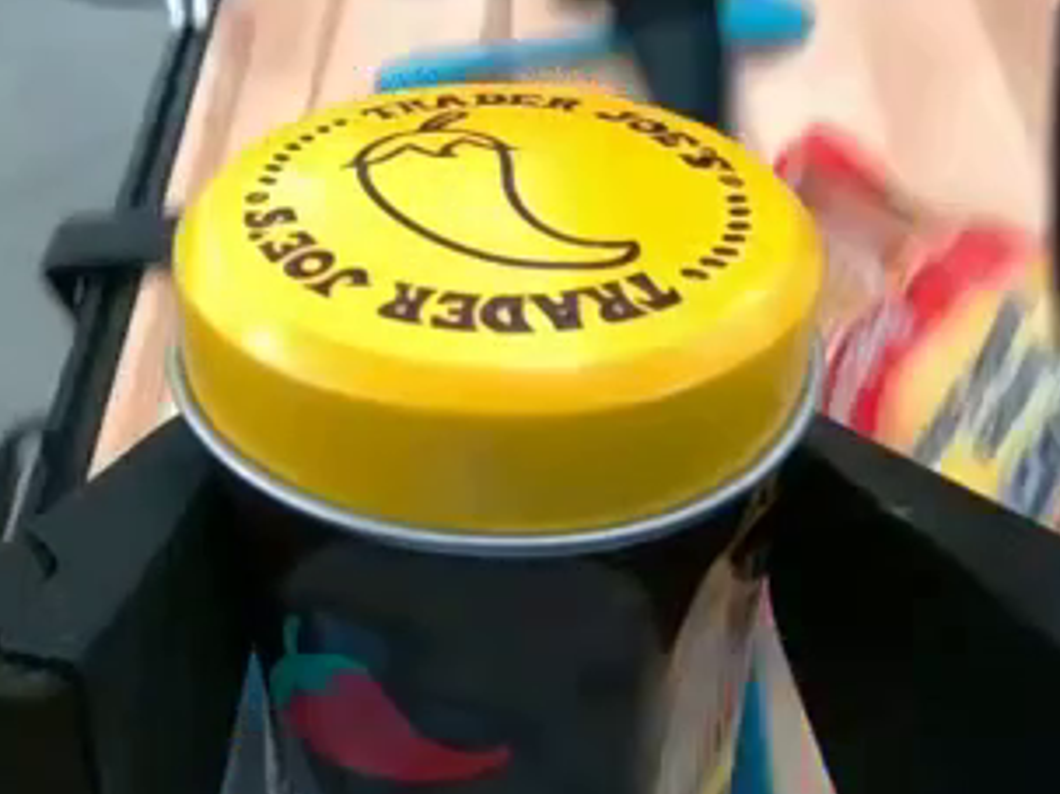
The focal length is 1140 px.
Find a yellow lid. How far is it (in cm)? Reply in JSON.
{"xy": [498, 267], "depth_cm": 7.7}
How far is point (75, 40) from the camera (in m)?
2.15
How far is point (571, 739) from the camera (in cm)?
8.2
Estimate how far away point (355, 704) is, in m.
0.08
